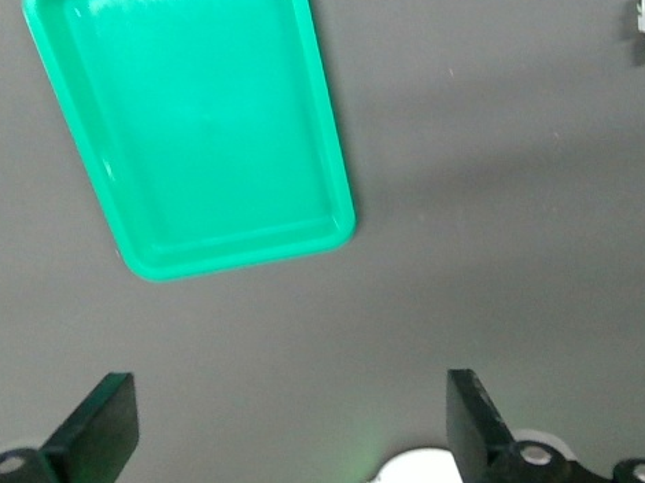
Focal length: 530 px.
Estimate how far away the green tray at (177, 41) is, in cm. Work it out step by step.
Real size ≈ 26.0 cm
Edge pixels: (74, 137), (323, 75)
Size in the image = √((323 - 74)² + (137 - 75)²) = 257 px
Depth = focal length · real size / size in the image = 530 · 26.0 / 257 = 53.6 cm
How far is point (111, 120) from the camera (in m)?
0.560
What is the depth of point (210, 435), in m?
0.729
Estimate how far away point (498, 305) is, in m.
0.640
